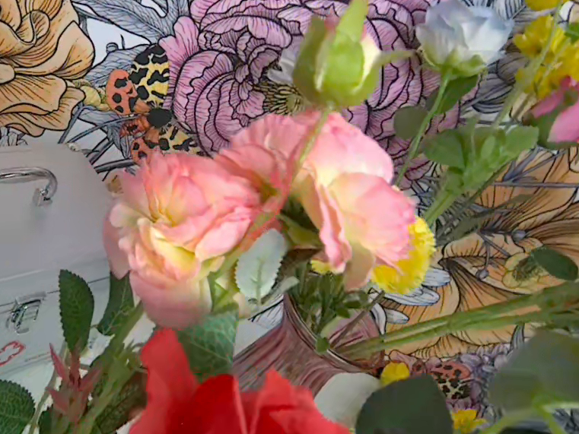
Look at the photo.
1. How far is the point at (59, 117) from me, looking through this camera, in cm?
56
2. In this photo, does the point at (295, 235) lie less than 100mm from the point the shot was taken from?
No
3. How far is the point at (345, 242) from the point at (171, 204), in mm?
60
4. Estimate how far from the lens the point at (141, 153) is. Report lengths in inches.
24
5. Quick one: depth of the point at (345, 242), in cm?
18
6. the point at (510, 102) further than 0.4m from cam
Yes
